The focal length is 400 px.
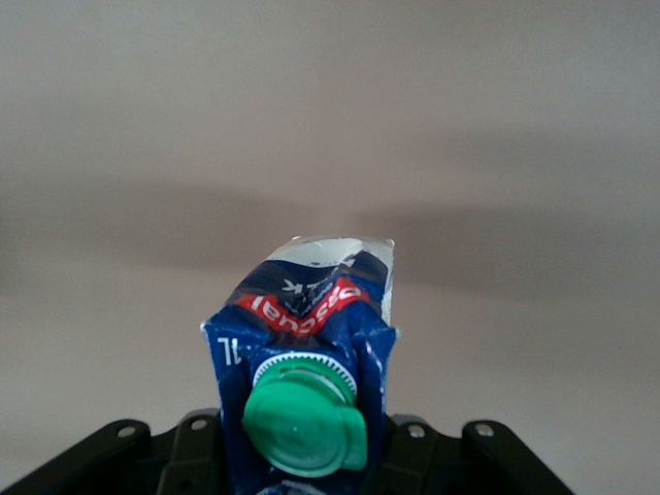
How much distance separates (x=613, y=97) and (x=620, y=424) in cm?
42.8

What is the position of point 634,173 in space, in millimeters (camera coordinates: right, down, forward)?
(305, -76, 398)

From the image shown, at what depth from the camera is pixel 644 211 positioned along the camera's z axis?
16.27 inches

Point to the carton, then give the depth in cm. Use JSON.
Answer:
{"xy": [308, 329], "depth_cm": 11.4}

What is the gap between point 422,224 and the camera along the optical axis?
43.5 centimetres

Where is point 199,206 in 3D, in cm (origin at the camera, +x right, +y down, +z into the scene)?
(-14.7, -4.7, 44.2)

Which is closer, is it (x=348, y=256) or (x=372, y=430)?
(x=372, y=430)

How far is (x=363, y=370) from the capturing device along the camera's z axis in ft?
0.355

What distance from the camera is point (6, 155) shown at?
0.429m

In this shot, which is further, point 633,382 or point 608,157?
point 633,382

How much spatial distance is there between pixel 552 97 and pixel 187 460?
418 mm

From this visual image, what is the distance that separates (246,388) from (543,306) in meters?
0.448

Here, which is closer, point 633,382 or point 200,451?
point 200,451

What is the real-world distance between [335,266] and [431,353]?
0.386 m

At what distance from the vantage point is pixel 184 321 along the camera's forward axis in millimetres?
507

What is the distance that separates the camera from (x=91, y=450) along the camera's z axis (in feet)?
0.341

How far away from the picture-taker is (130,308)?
0.505 m

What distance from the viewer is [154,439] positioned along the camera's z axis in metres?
0.111
